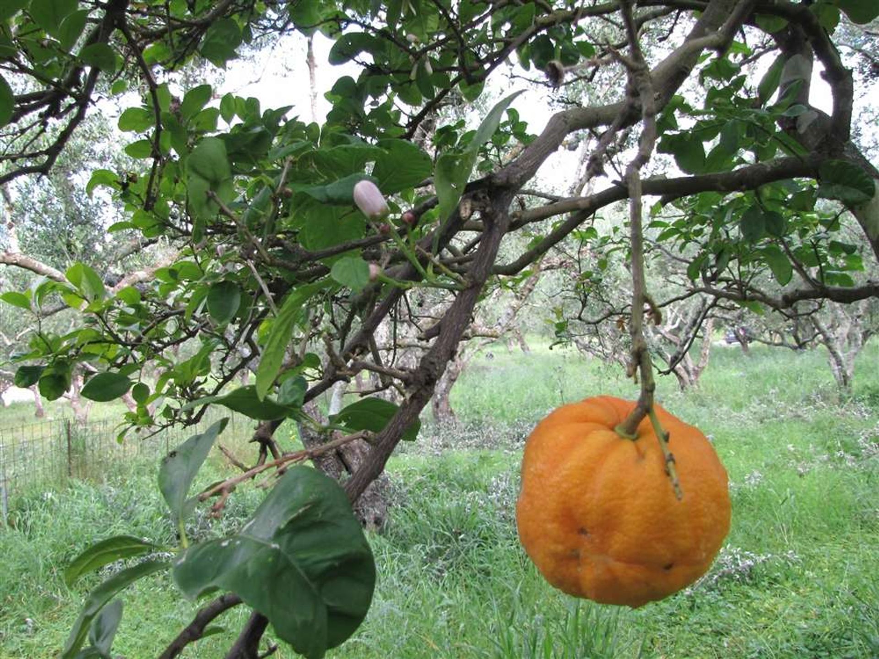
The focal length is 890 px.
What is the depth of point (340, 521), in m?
0.396
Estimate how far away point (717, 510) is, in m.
0.471
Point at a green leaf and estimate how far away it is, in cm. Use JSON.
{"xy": [465, 161], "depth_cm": 48.2}
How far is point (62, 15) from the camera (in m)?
0.619
